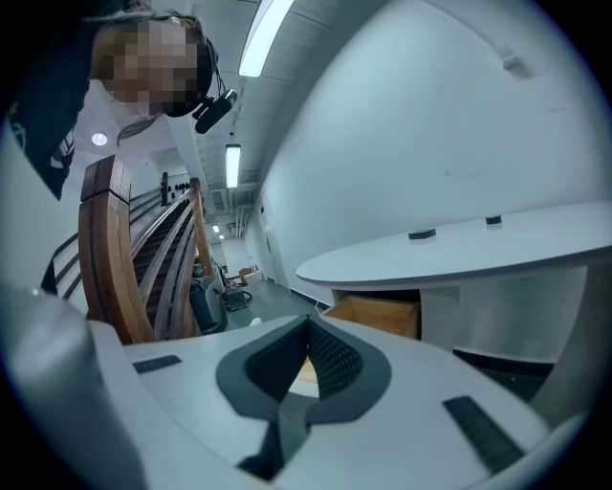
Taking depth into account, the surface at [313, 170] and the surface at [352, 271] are one hundred twenty-nine centimetres apart.
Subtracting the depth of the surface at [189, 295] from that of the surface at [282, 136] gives thirty-five centimetres.
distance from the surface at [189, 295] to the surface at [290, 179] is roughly one hundred eighty-three centimetres
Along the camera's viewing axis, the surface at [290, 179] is one hundred seventy-four centimetres out.
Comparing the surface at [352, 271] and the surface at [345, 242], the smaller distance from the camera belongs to the surface at [352, 271].
